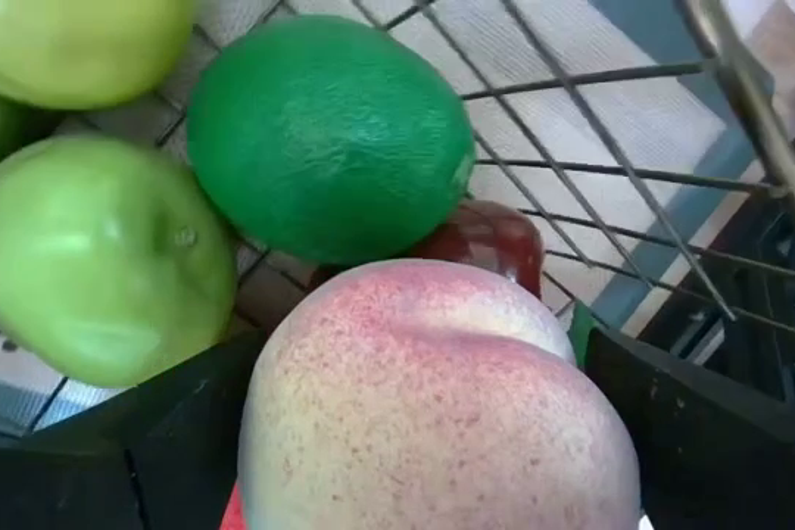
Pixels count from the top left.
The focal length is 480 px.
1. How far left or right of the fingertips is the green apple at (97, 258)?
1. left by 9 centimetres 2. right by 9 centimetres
1
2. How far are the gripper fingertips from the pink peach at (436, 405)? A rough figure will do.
4 centimetres
